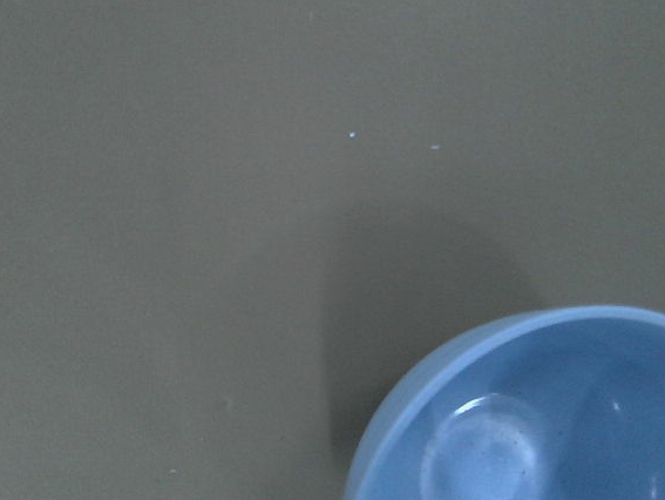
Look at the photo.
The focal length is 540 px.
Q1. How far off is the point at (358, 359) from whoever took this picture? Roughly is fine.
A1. Maybe 19 cm.

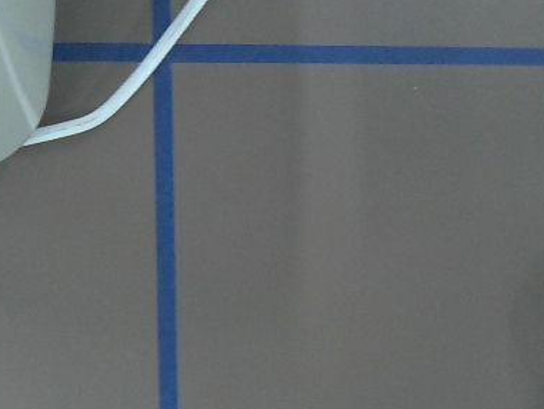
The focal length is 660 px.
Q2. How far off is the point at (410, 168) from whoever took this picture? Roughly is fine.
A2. Maybe 37 cm.

